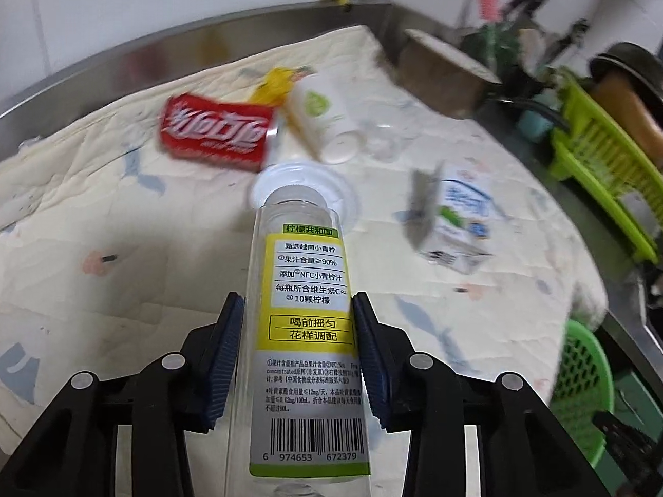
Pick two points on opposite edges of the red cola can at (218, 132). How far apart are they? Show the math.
Real span ~ 5.6 cm
Endpoints: (214, 163), (224, 102)
Apparent span = sqrt((224 - 214)**2 + (163 - 102)**2) = 62 px
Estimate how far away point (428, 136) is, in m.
0.412
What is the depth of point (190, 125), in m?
0.258
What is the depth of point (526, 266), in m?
0.297
